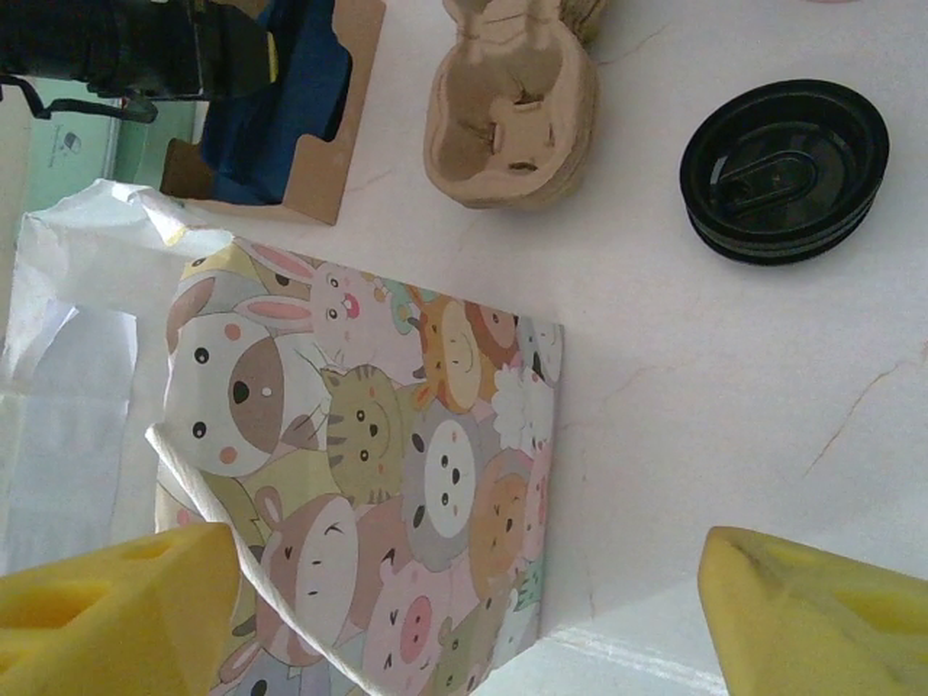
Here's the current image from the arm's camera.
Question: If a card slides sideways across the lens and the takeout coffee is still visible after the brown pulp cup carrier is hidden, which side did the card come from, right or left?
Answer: Left

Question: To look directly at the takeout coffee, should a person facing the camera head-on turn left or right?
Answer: Left

